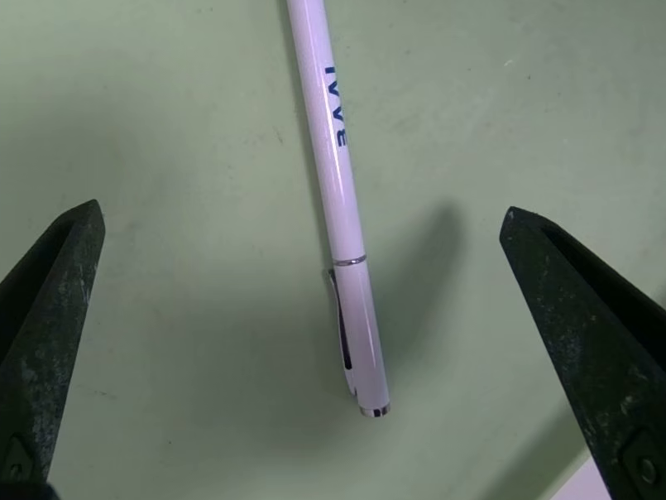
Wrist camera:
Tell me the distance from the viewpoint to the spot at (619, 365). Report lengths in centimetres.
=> 8.9 cm
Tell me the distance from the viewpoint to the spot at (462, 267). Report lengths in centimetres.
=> 15.6 cm
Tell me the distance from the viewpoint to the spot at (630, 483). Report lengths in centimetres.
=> 8.9 cm
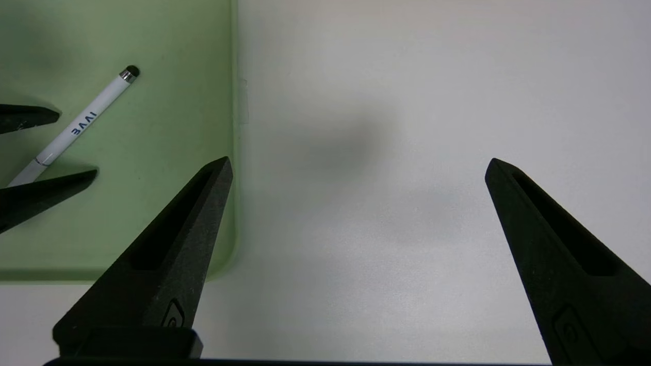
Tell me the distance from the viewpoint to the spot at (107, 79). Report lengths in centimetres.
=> 23.7 cm
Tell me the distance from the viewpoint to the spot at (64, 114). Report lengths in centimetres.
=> 23.8 cm
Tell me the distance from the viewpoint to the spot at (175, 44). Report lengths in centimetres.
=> 23.6 cm
